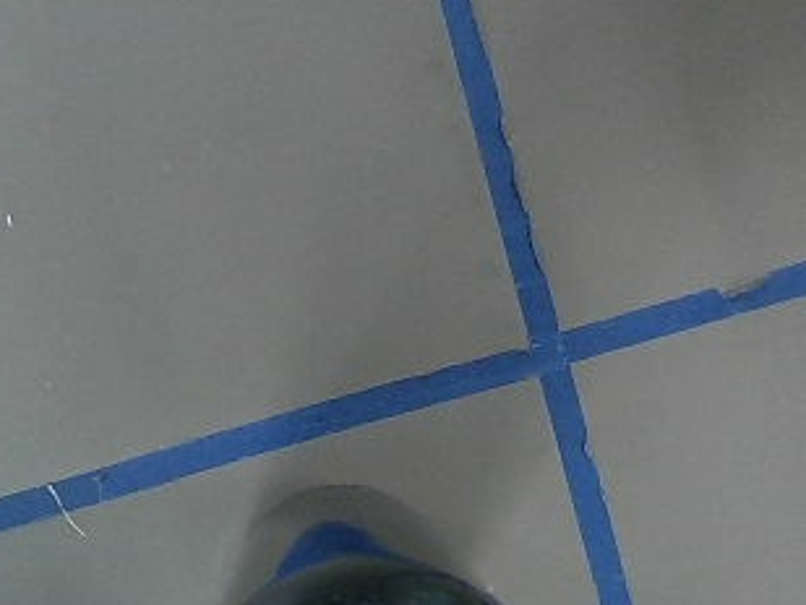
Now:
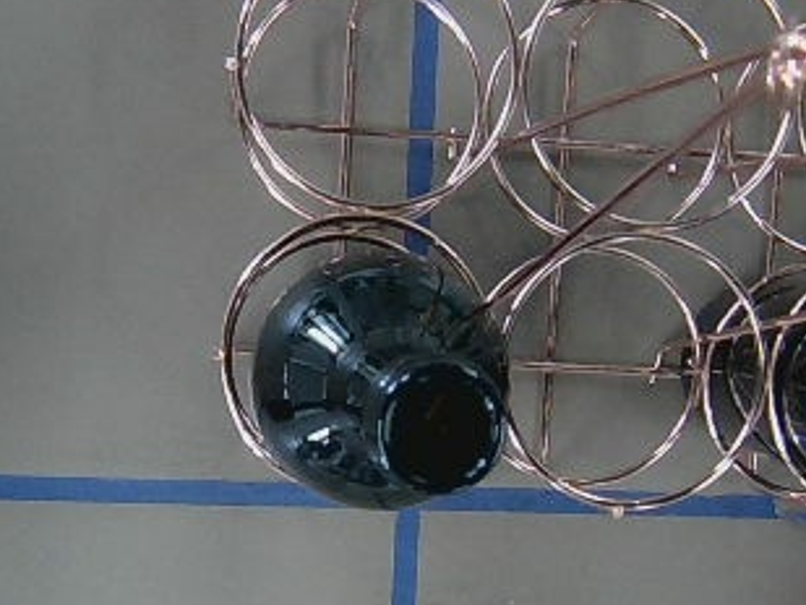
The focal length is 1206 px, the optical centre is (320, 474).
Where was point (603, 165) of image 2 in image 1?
out of view
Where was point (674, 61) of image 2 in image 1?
out of view
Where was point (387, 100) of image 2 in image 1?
out of view
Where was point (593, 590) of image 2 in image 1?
out of view
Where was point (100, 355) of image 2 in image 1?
out of view
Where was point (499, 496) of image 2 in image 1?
out of view
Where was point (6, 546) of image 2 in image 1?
out of view
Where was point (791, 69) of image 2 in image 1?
out of view
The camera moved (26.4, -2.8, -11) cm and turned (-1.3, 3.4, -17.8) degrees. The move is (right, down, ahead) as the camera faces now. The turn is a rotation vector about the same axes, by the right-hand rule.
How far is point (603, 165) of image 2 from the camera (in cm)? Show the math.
In image 1: out of view, so can't triangulate
Depth by eye ≈ 48.0 cm
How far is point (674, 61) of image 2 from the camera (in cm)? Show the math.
In image 1: out of view, so can't triangulate
Depth by eye ≈ 47.7 cm
